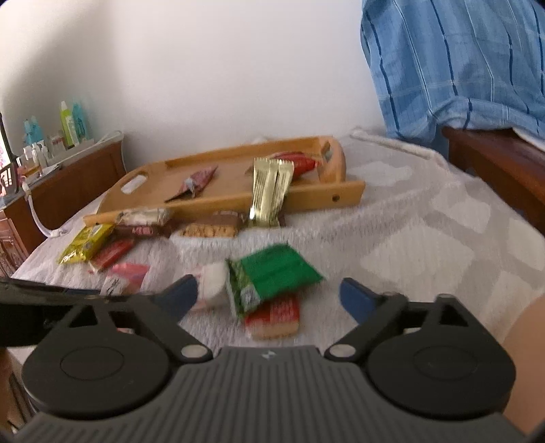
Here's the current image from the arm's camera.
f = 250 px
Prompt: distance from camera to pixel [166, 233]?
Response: roughly 25.9 centimetres

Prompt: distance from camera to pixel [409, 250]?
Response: roughly 19.0 centimetres

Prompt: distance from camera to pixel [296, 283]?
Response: roughly 15.9 centimetres

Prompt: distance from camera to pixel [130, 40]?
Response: roughly 58.9 centimetres

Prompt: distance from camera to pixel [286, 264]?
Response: roughly 17.0 centimetres

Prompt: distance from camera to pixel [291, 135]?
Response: roughly 69.8 centimetres

